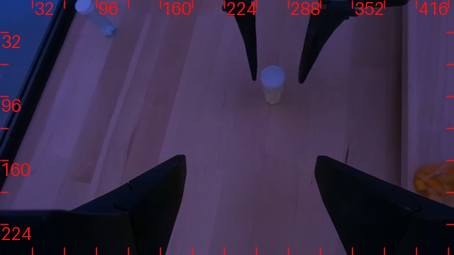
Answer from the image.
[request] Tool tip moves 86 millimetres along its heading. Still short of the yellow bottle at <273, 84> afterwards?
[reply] yes
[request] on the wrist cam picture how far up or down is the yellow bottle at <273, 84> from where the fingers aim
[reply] up: 16 millimetres
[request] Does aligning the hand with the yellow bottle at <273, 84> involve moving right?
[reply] yes
